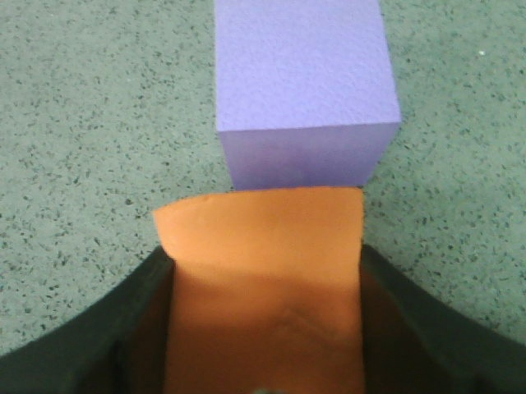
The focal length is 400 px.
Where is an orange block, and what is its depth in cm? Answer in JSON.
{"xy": [265, 316], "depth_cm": 10.1}
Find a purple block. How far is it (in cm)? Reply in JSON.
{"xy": [307, 102], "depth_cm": 13.4}
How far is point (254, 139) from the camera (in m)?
0.138
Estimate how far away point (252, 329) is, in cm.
10.1
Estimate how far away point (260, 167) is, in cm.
16.0
